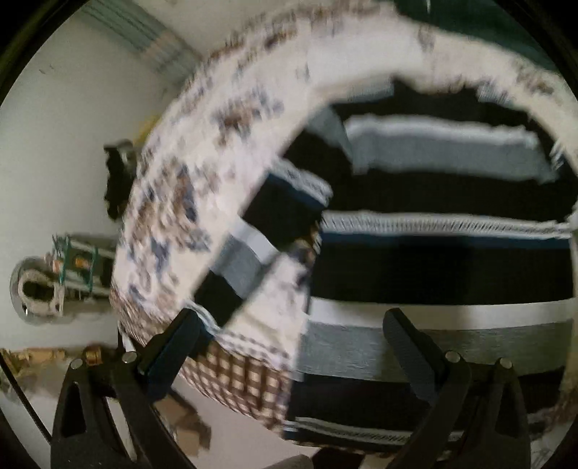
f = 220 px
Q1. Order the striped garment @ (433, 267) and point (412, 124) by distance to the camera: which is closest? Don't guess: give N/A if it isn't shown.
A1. striped garment @ (433, 267)

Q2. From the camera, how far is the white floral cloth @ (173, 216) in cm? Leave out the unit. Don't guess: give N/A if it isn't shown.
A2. 52.4

